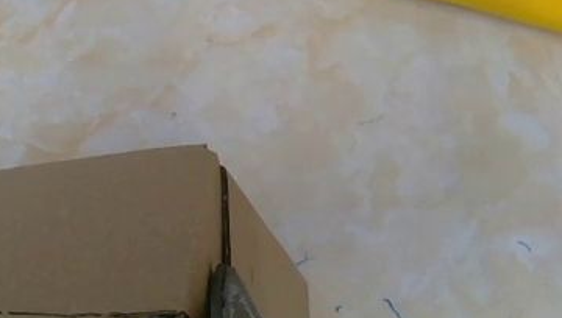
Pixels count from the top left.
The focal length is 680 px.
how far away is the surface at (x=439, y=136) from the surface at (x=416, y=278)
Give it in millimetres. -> 72
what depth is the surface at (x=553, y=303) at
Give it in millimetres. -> 311
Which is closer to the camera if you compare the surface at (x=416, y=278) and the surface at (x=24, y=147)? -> surface at (x=416, y=278)
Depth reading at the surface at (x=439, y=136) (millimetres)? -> 342
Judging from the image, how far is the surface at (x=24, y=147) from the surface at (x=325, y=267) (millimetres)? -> 182
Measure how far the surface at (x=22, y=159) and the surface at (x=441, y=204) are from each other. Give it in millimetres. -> 227
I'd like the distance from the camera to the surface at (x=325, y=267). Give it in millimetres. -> 329
